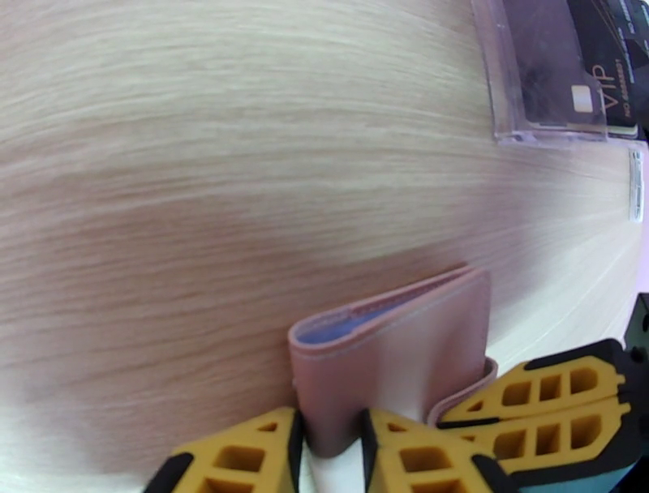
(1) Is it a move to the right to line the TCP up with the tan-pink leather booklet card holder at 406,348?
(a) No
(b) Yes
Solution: b
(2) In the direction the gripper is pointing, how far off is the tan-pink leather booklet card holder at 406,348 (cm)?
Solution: 1.1 centimetres
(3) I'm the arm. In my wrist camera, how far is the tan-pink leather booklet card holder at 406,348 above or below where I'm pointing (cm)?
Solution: 1.9 centimetres up
